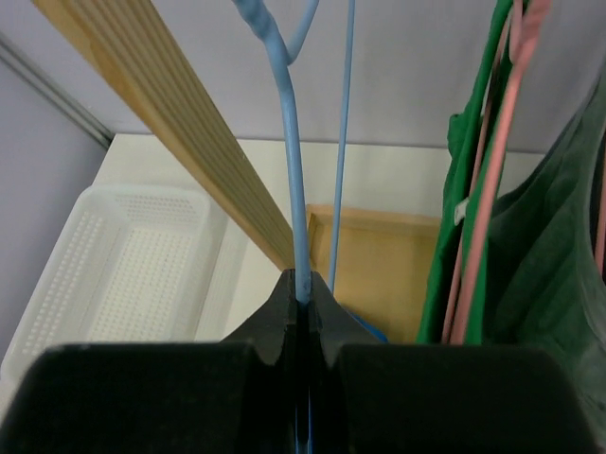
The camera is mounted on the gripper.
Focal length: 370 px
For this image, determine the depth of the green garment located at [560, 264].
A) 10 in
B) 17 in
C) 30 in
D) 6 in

A

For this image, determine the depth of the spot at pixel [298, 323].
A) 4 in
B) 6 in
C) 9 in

A

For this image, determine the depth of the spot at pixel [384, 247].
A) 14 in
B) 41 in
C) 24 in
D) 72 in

C

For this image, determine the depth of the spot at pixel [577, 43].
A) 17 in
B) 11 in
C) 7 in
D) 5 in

A

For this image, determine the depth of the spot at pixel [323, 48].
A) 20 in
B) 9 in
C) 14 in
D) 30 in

A

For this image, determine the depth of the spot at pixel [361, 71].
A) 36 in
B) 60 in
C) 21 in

C

